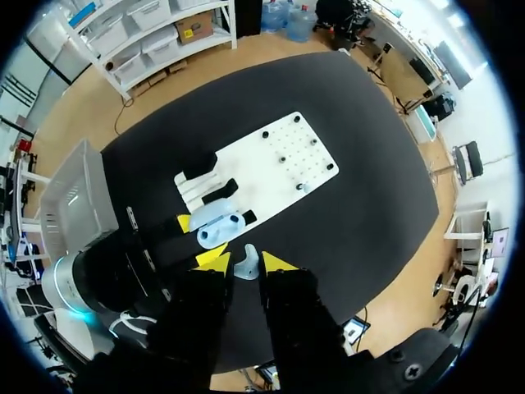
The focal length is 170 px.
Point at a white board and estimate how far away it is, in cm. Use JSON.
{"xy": [267, 180], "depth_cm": 32.0}
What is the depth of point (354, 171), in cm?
33.6
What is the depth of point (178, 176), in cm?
31.4
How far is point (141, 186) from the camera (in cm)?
31.8
